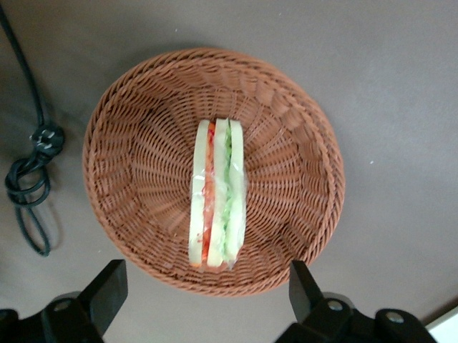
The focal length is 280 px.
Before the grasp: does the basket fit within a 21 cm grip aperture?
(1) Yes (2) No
2
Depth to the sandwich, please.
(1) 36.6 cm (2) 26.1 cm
2
